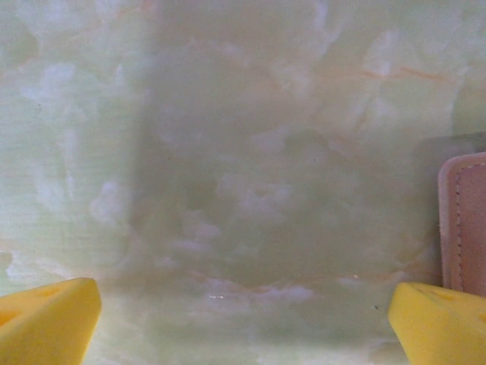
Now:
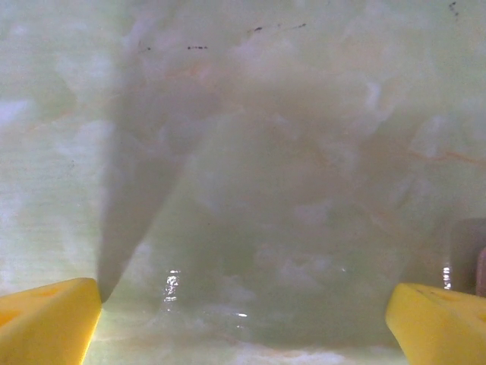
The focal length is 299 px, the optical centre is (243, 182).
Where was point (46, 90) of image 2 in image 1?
[10, 37]
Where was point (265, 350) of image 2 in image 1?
[234, 286]
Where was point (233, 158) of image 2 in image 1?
[188, 90]
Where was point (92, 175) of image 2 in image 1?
[58, 117]
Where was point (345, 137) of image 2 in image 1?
[295, 60]
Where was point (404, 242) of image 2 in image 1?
[365, 166]
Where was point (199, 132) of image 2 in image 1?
[154, 67]
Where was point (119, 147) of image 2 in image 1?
[81, 87]
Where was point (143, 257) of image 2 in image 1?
[110, 196]
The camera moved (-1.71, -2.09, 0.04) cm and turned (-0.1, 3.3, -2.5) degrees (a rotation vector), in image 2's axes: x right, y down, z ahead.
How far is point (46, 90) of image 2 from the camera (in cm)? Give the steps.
Same point in image 1: (10, 37)
Lens distortion: small
Without the rotation = (10, 37) rotated by (0.1, -3.3, 2.5) degrees = (-12, 18)
Parallax in y = 18 - 90 = -72 px
Pixels from centre = 18 - 182 = -164 px
Depth = (focal length * move down - pixels from centre * move ahead) / parallax = (299 * (-2.09) - (-164) * 0.04) / (-72) = (-624.91 - (-6.56)) / (-72) = -618.35 / (-72) = 8.6 cm
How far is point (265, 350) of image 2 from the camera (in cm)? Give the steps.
Same point in image 1: (234, 286)
Lens distortion: small
Without the rotation = (234, 286) rotated by (0.1, -3.3, 2.5) degrees = (212, 285)
Parallax in y = 285 - 350 = -65 px
Pixels from centre = 285 - 182 = 103 px
Depth = (focal length * move down - pixels from centre * move ahead) / parallax = (299 * (-2.09) - 103 * 0.04) / (-65) = (-624.91 - 4.12) / (-65) = -629.03 / (-65) = 9.7 cm
